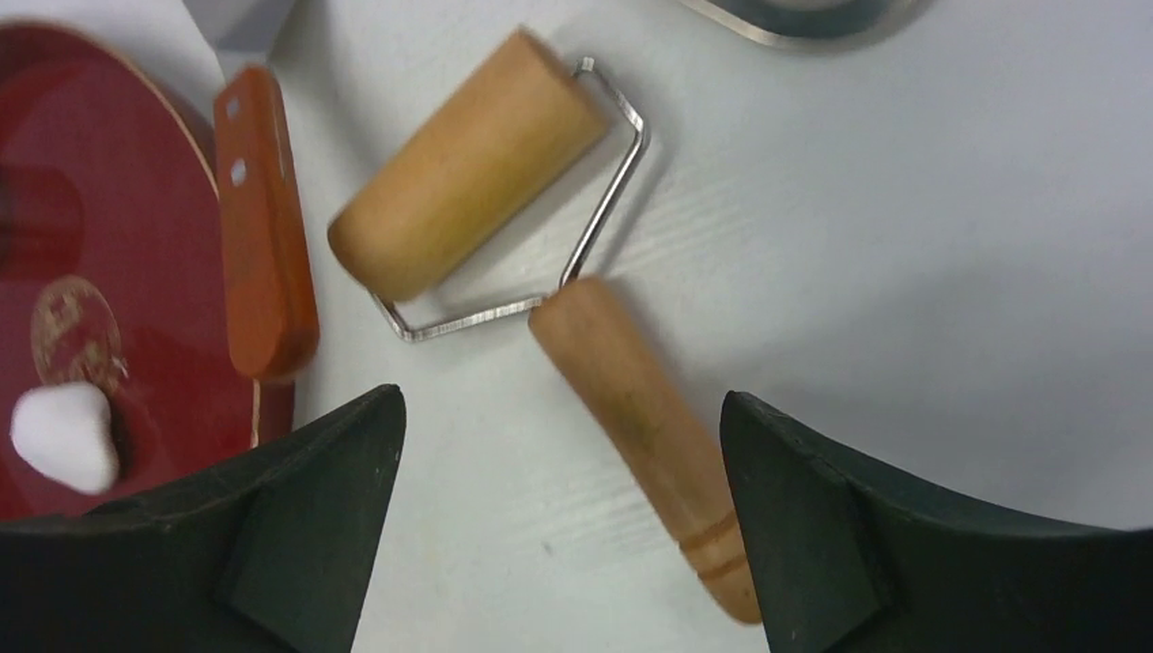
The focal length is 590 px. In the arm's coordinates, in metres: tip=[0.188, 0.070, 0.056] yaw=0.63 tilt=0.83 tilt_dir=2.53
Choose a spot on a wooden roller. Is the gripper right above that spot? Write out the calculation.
Wooden roller: pixel (582, 327)
Spot straight below the gripper: (603, 372)
Gap right in the image ≈ -0.007 m
Gap up in the image ≈ 0.014 m
Image right, in the arm's axes = (cos(yaw), sin(yaw)) = (cos(0.63), sin(0.63)) = (0.808, 0.589)
Image up, in the arm's axes = (-sin(yaw), cos(yaw)) = (-0.589, 0.808)
Move = gap right × image right + gap up × image up = -0.007 × (0.808, 0.589) + 0.014 × (-0.589, 0.808) = (-0.014, 0.007) m
Target = tip + move = (0.188, 0.070) + (-0.014, 0.007) = (0.174, 0.077) m
Distance to move = √((-0.014)² + 0.007²) = 0.016 m
Lined up (within 0.02 m)? 0.016 < 0.02, so yes
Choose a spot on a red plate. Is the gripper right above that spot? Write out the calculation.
Red plate: pixel (109, 210)
Spot straight below the gripper: (603, 372)
Gap right in the image ≈ -0.256 m
Gap up in the image ≈ 0.061 m
Image right, in the arm's axes = (cos(yaw), sin(yaw)) = (cos(0.63), sin(0.63)) = (0.808, 0.589)
Image up, in the arm's axes = (-sin(yaw), cos(yaw)) = (-0.589, 0.808)
Move = gap right × image right + gap up × image up = -0.256 × (0.808, 0.589) + 0.061 × (-0.589, 0.808) = (-0.243, -0.101) m
Target = tip + move = (0.188, 0.070) + (-0.243, -0.101) = (-0.055, -0.031) m
Distance to move = √((-0.243)² + (-0.101)²) = 0.263 m
Lined up (within 0.02 m)? 0.263 ≥ 0.02, so no
